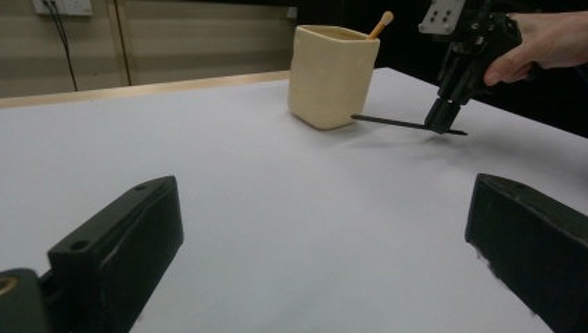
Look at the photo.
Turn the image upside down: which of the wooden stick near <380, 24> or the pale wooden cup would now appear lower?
the wooden stick
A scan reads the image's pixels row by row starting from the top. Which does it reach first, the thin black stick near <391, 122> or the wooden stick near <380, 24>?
the wooden stick
